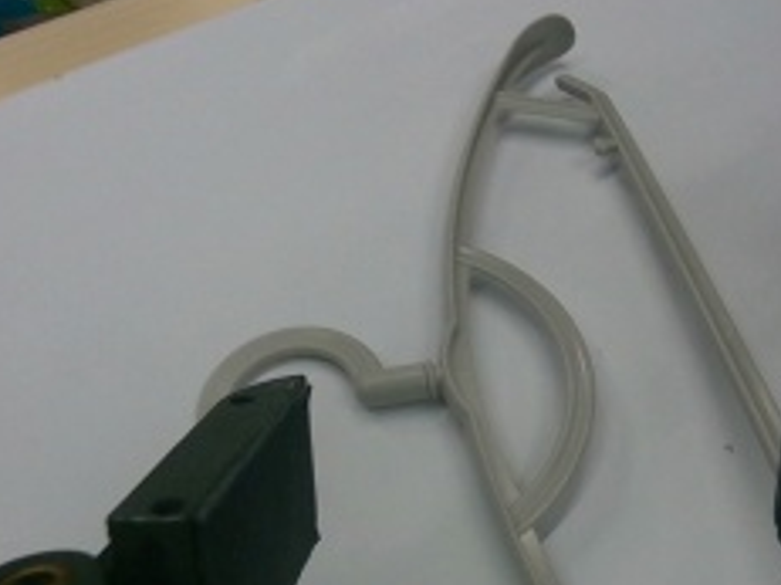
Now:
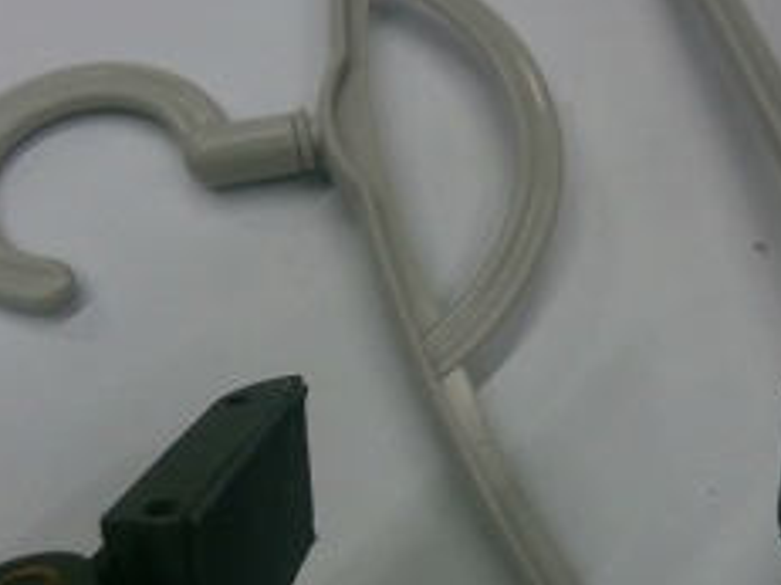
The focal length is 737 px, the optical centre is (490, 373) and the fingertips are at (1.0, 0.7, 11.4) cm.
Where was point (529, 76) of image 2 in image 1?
[568, 326]
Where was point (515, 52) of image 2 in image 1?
[559, 312]
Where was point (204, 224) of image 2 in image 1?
[364, 432]
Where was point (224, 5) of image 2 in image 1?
[375, 285]
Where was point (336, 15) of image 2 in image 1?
[449, 297]
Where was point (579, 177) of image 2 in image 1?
[606, 405]
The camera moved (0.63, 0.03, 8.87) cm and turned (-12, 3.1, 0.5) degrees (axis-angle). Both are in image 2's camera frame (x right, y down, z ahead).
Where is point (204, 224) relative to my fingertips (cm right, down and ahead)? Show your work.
In image 1: (364, 432)
Lens distortion: small
Corrected for the turn = (364, 432) rotated by (12, -3.1, -0.5) degrees = (321, 278)
Disparity in x = 321 − 204 = 117 px
Pixels from centre = 321 − 490 = -169 px
Depth = (focal length × move right − pixels from centre × move ahead) / disparity = (737 × 0.63 − (-169) × 8.87) / 117 = (464.31 − (-1499.03)) / 117 = 1963.34 / 117 = 16.8 cm
Right of the camera = (x − centre x) × depth / focal length = (204 − 490) × 16.8 / 737 = -6.5 cm
Down from the camera = (y − centre y) × depth / focal length = (224 − 373) × 16.8 / 737 = -3.4 cm
From the fingertips = (right, down, depth) − fingertips = (-6.5, -3.4, 16.8) − (1.0, 0.7, 11.4) = (-7.5, -4.1, 5.4) cm
Would closing now pinch that exact spot? no
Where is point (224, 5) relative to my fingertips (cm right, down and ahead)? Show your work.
In image 1: (375, 285)
Lens distortion: small
Corrected for the turn = (375, 285) rotated by (12, -3.1, -0.5) degrees = (325, 121)
Disparity in y = 121 − 5 = 116 px
Pixels from centre = 121 − 373 = -252 px
Depth = (focal length × move down − pixels from centre × move ahead) / disparity = (737 × 0.03 − (-252) × 8.87) / 116 = (22.11 − (-2235.24)) / 116 = 2257.35 / 116 = 19.5 cm
Right of the camera = (x − centre x) × depth / focal length = (224 − 490) × 19.5 / 737 = -7.0 cm
Down from the camera = (y − centre y) × depth / focal length = (5 − 373) × 19.5 / 737 = -9.7 cm
From the fingertips = (right, down, depth) − fingertips = (-7.0, -9.7, 19.5) − (1.0, 0.7, 11.4) = (-8.0, -10.4, 8.1) cm
Would closing now pinch that exact spot? no
